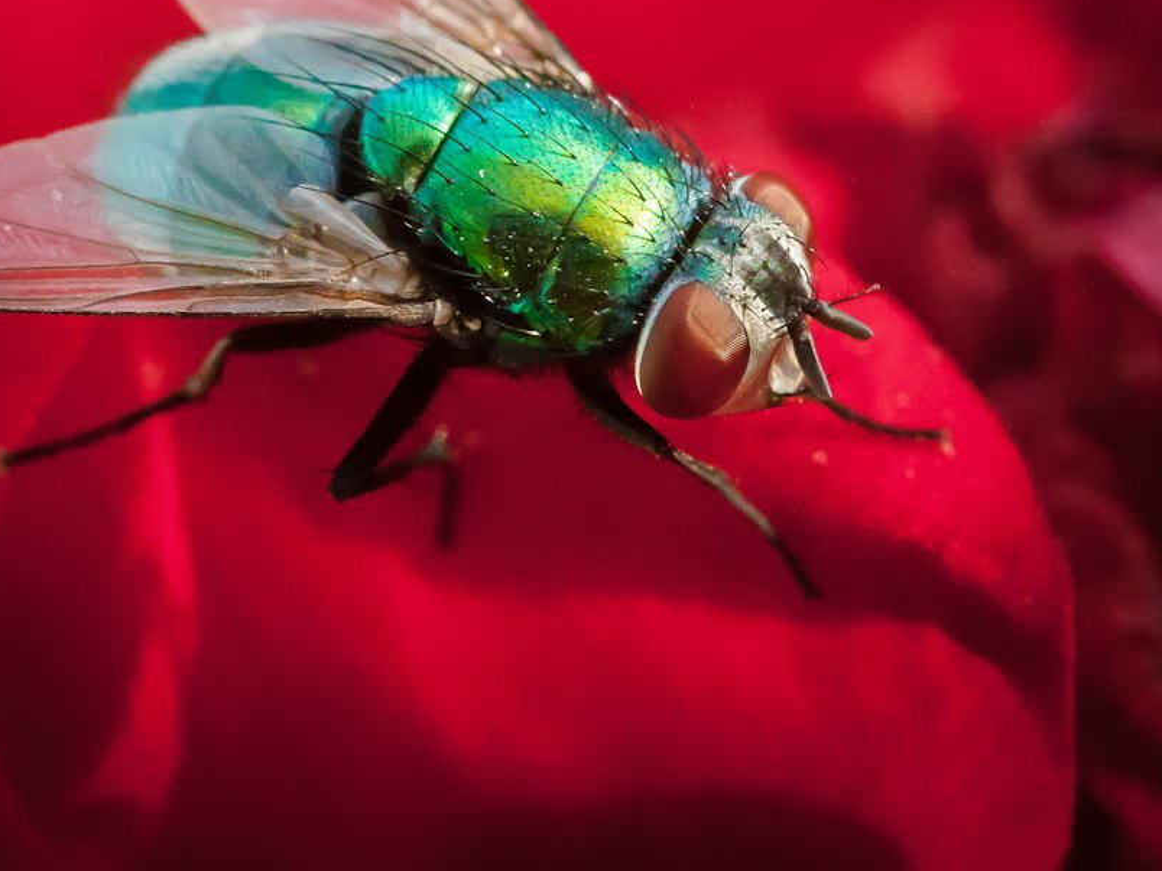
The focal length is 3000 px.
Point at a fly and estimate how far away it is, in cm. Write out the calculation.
Position in the image: (363, 155)
Edge pixels: (146, 68), (935, 432)
Size in pixels = √((935 - 146)² + (432 - 68)²) = 869 px
Real size ≈ 1.1 cm
Depth = focal length × real size / size in pixels = 3000 × 1.1 / 869 = 3.8 cm
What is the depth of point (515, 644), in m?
0.03
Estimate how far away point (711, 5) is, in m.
0.04
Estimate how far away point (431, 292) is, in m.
0.04
